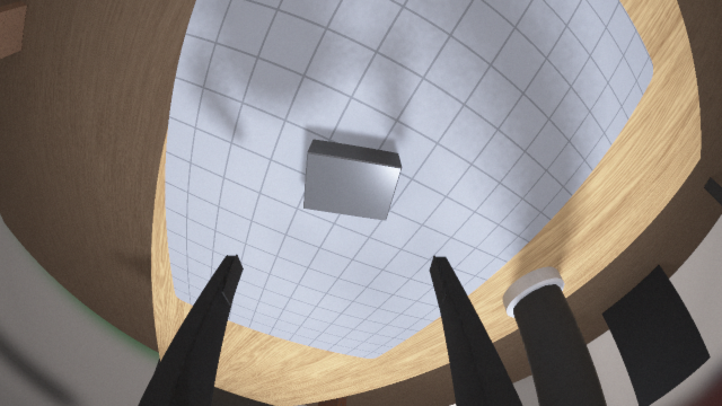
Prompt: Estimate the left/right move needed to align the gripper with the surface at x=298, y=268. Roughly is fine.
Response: 2 inches to the left

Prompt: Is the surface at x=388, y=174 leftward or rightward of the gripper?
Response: Right

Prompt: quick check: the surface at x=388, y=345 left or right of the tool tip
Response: Right

